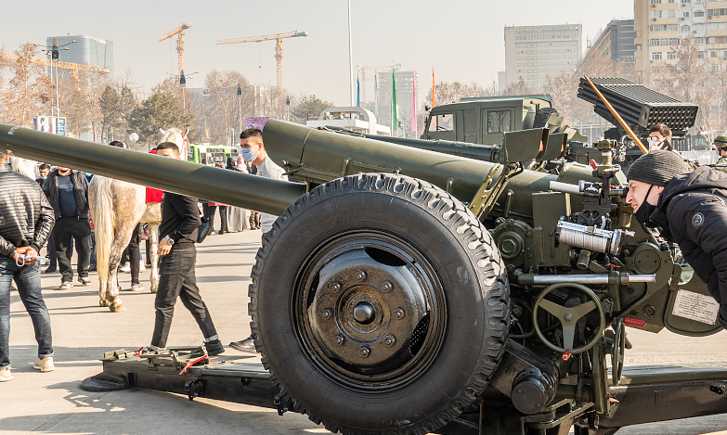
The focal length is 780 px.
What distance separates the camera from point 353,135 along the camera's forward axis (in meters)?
4.06

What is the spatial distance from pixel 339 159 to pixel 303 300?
3.23 ft

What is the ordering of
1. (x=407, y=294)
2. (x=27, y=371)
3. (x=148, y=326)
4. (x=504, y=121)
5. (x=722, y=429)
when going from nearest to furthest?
1. (x=407, y=294)
2. (x=722, y=429)
3. (x=27, y=371)
4. (x=148, y=326)
5. (x=504, y=121)

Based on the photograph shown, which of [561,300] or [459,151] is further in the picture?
[459,151]

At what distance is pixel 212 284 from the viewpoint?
1135 cm

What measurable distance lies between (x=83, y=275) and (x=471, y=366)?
10.1 m

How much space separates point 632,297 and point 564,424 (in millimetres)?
735

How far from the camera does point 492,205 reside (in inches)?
138

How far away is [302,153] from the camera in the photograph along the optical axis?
3.99 metres

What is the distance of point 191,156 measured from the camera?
17923 mm

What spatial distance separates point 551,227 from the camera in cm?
332

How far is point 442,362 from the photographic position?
291 centimetres

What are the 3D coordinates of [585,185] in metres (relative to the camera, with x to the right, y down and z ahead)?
(0.92, -0.13, 3.16)

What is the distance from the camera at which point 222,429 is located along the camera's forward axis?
4.91 meters

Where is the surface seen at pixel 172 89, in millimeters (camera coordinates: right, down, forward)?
(-17716, -11907, 73859)

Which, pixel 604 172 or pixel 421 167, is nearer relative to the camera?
pixel 604 172

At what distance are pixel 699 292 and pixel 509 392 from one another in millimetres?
971

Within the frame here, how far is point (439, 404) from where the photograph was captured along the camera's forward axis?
2.91 metres

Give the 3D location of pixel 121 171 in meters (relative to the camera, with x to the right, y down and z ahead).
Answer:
(-1.42, -0.27, 4.69)

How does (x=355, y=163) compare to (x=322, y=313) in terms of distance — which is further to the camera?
(x=355, y=163)

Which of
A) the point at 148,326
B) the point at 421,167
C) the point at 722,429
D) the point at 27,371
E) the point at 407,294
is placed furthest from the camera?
the point at 148,326

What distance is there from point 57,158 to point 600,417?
3436 mm

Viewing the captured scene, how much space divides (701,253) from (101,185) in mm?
7929
